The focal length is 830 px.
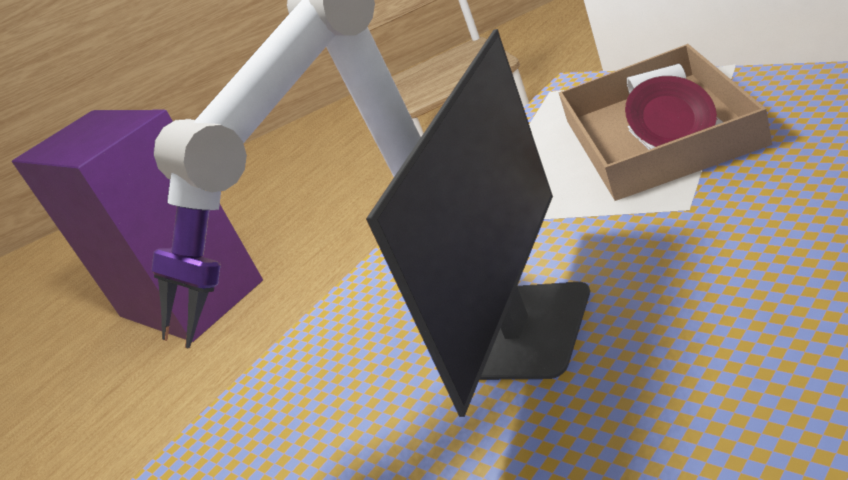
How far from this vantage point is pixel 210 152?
3.589 feet

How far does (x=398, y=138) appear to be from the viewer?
131.5 centimetres

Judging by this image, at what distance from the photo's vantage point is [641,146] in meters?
1.680

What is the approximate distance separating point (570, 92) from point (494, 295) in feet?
2.605

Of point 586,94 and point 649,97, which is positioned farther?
point 586,94

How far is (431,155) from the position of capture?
1.082 metres

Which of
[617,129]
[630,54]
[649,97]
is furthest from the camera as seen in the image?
[630,54]

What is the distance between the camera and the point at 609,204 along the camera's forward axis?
155.2cm

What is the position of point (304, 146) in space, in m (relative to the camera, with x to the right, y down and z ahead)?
(-0.599, -0.468, 4.171)

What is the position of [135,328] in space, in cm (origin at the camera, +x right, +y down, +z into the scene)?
(-111.3, 34.2, 321.3)

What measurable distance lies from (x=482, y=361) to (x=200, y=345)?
1981mm

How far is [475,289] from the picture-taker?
116.2 centimetres

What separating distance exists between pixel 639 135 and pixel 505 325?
1.759ft

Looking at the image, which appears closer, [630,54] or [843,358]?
[843,358]

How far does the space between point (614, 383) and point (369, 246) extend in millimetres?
1974

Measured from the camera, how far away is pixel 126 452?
2560mm

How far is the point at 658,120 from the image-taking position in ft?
5.371

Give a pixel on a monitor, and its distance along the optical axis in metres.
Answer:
(478,238), 1.186 metres
